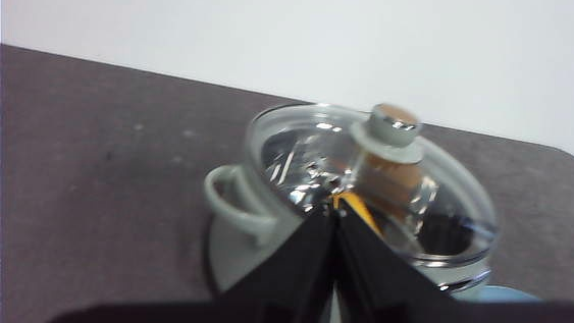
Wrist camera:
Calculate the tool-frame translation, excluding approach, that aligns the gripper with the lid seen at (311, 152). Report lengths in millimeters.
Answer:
24 mm left; 134 mm down
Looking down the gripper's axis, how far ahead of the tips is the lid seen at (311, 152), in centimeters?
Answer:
33.6 cm
